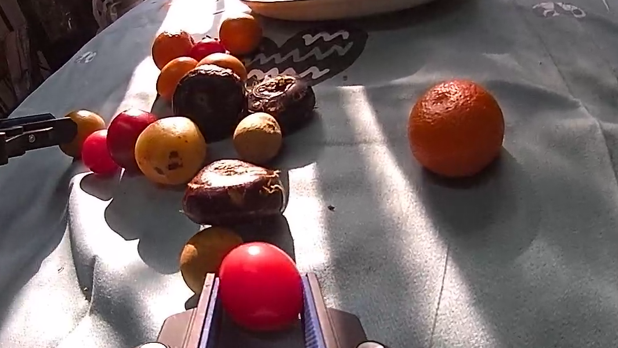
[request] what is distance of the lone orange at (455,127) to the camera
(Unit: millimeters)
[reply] 126
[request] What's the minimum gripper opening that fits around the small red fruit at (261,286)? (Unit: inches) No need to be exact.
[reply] 1
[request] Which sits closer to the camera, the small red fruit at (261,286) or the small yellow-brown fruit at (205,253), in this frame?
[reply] small red fruit
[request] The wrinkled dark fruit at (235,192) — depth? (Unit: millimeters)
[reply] 138
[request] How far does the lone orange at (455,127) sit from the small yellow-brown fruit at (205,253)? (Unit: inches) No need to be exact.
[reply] 4
